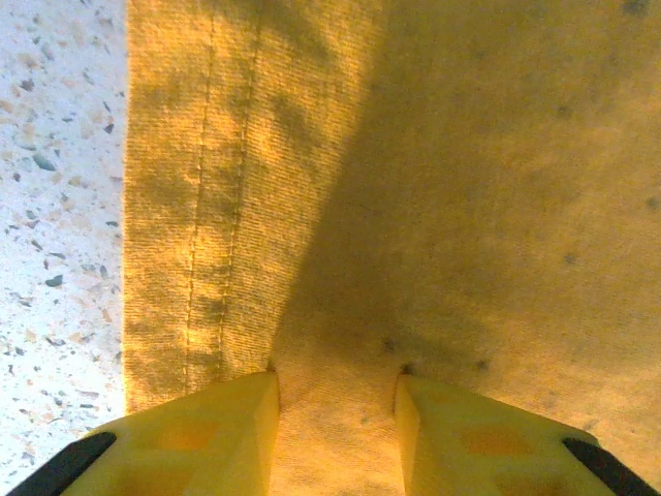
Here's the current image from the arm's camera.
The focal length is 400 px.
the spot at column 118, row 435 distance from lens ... 6.3 cm
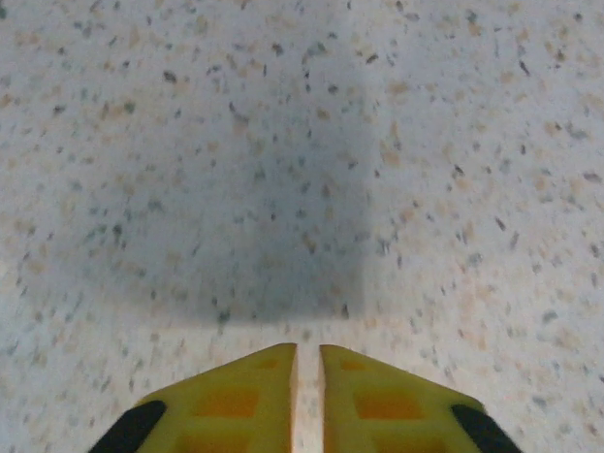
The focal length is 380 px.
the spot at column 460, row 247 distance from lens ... 10.3 cm
